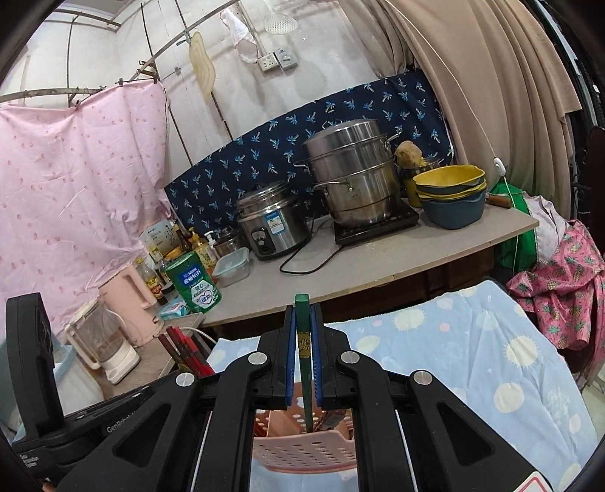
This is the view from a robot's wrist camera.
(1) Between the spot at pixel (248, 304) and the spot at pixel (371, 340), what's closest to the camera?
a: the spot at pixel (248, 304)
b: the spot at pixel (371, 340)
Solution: b
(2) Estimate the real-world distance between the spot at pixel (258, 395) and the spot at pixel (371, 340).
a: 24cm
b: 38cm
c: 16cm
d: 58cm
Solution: b
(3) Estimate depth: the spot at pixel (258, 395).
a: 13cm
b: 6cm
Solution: b
